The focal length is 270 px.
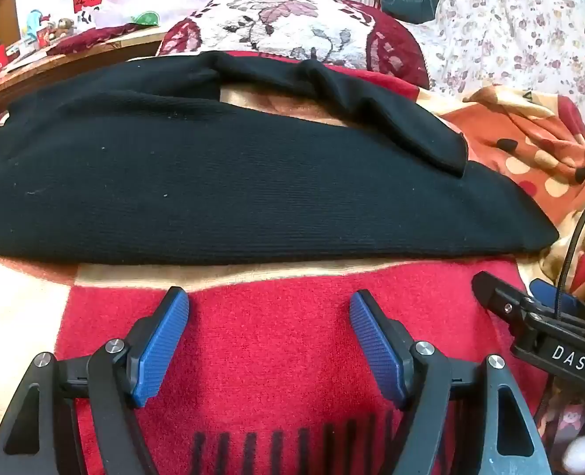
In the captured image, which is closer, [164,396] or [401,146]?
[164,396]

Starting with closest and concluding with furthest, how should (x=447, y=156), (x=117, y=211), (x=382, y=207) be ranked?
1. (x=117, y=211)
2. (x=382, y=207)
3. (x=447, y=156)

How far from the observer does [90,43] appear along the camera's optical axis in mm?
421

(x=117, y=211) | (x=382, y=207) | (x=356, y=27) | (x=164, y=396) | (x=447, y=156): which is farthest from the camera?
(x=356, y=27)

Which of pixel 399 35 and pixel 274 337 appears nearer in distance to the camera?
pixel 274 337

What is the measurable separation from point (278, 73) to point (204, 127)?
0.105 metres

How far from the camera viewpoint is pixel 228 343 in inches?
3.89

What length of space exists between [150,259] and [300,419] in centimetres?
8.8

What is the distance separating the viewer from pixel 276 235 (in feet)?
0.395

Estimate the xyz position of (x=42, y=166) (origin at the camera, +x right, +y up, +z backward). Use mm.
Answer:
(-133, 37, -95)

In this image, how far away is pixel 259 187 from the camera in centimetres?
13.1

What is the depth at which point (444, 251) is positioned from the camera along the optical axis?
13.9cm

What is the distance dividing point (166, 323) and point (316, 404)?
0.062 meters

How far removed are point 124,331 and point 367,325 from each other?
0.097 metres

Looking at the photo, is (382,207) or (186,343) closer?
(186,343)

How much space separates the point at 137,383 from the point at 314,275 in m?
0.087

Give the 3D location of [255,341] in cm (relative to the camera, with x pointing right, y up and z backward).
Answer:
(-1.4, -4.1, -10.1)

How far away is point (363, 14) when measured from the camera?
1.339ft

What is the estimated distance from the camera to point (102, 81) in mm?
181

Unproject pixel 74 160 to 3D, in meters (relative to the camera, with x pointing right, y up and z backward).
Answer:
(-0.115, 0.041, -0.105)

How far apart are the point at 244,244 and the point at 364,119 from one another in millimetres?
152

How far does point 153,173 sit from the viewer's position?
0.387 ft

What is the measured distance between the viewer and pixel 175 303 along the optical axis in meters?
0.094
